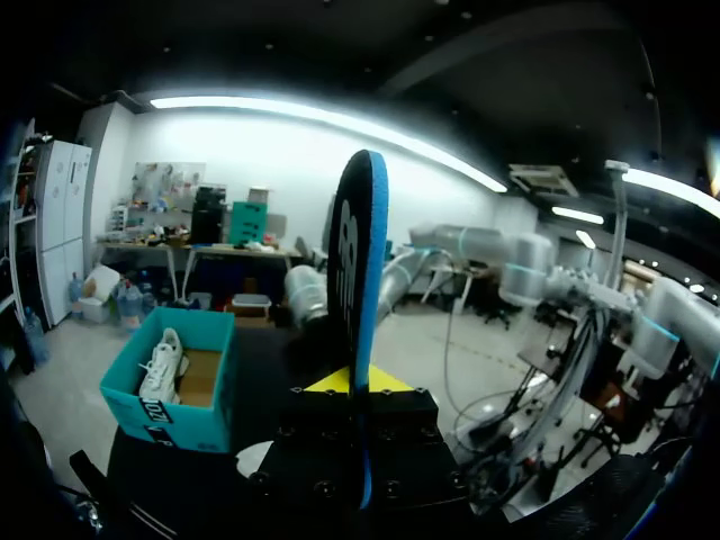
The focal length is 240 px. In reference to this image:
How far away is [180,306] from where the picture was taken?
1.913m

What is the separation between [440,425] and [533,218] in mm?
4872

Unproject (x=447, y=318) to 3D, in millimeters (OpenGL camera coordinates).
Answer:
(1361, -680, -3555)

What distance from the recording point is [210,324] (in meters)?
0.626

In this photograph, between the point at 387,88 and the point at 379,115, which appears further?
the point at 379,115

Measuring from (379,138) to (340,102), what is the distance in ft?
2.893

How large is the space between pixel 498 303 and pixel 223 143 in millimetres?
5004

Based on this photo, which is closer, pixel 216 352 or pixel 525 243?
pixel 525 243

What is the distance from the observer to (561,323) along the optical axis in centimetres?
343.3

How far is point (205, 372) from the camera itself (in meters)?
0.548

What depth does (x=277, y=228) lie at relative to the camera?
2.920 meters

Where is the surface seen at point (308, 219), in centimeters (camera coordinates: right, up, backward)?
(-69.4, 74.4, -304.8)

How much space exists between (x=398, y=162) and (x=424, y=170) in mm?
500

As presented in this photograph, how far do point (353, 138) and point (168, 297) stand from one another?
3.188 m

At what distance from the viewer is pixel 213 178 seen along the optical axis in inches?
94.28

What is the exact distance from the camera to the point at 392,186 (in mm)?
3345

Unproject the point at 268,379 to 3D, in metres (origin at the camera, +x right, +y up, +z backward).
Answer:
(-0.279, -0.311, -0.628)

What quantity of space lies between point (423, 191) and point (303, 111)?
2.210m

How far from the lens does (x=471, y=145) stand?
10.676 feet

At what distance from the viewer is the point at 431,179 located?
3.575 metres

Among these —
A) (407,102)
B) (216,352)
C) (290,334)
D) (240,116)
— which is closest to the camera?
(216,352)

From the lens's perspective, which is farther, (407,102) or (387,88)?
(407,102)

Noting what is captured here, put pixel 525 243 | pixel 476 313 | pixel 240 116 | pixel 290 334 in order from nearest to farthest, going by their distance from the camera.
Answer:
pixel 525 243 < pixel 290 334 < pixel 240 116 < pixel 476 313
